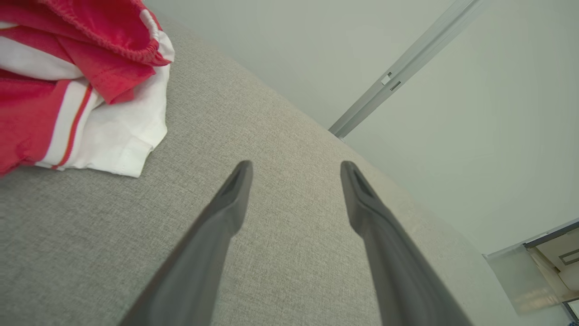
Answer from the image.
Which of the garment at pixel <77, 81> and the point at <214, 54> is at the front, depth-wise?
(A) the point at <214, 54>
(B) the garment at pixel <77, 81>
-> (B) the garment at pixel <77, 81>
So how far away from us is the point at <170, 74> in this picture?
(A) 26.1 cm
(B) 45.4 cm
-> (A) 26.1 cm
Hey, which is nearer the camera, the point at <525, 85> or the point at <208, 64>?
(A) the point at <525, 85>
(B) the point at <208, 64>
-> (B) the point at <208, 64>
If I'm looking through this camera, how far away is the point at <166, 218>?
(A) 16.1 cm
(B) 3.4 cm
(C) 7.4 cm
(D) 1.6 cm
-> (A) 16.1 cm
Tell me the distance from the camera to the point at <97, 15>.
(A) 23.8 cm
(B) 14.4 cm
(C) 39.2 cm
(D) 8.8 cm
-> (B) 14.4 cm
How far is the point at <357, 76> from me, looking through this camera?
(A) 66.6 cm
(B) 33.1 cm
(C) 134.0 cm
-> (A) 66.6 cm
